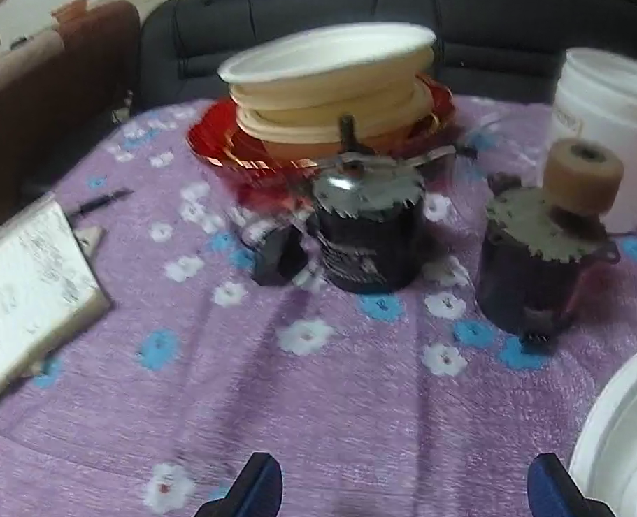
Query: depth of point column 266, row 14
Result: That's 112.3 cm.
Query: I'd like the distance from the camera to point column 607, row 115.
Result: Its depth is about 19.2 cm.
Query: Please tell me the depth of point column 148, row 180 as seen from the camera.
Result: It's 36.6 cm away.
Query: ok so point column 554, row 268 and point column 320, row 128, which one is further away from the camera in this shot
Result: point column 320, row 128
